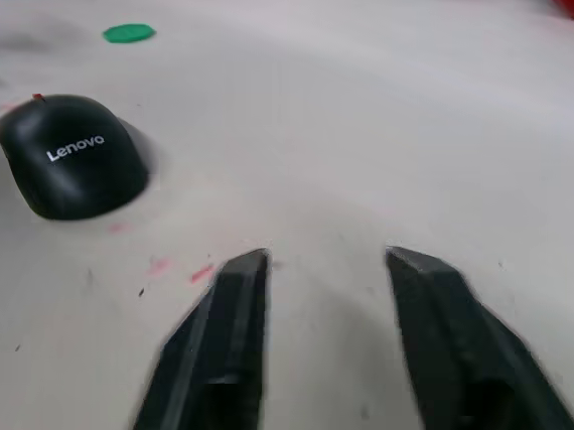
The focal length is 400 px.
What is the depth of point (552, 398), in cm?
6.0
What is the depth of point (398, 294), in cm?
8.9
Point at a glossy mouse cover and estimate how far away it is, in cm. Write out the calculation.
Position in the image: (76, 163)
Endpoints: (15, 181), (126, 126)
Size in the image = sqrt((126 - 15)^2 + (181 - 126)^2) = 124 px
Physical size ≈ 6.2 cm
Depth = focal length * physical size / size in the image = 400 * 6.2 / 124 = 20.0 cm
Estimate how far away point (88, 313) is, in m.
0.152
